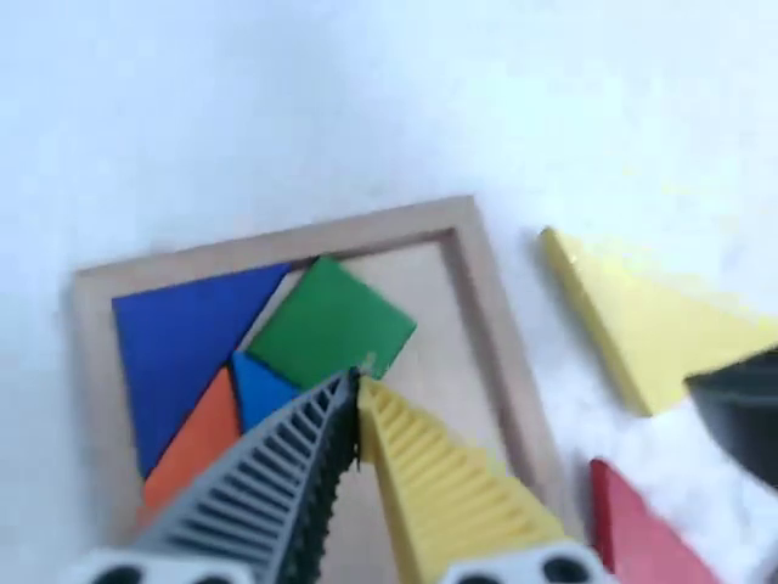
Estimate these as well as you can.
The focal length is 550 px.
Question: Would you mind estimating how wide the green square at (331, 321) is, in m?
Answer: Around 0.036 m, I'd say.

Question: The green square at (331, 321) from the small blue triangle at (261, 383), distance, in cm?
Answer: Straight line: 2.6 cm.

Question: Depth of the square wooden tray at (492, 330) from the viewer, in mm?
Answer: Looks like 170 mm.

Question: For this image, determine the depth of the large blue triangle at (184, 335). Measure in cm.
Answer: Close to 15.0 cm.

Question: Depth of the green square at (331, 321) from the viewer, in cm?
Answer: Roughly 15.9 cm from the viewpoint.

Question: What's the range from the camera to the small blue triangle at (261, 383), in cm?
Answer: Approximately 15.1 cm.

